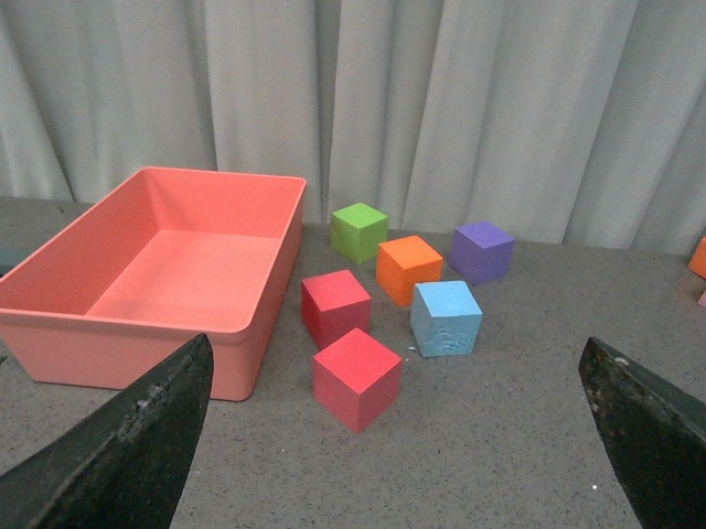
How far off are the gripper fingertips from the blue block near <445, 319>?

approx. 0.369 m

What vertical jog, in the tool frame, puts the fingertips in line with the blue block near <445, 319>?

down by 0.203 m

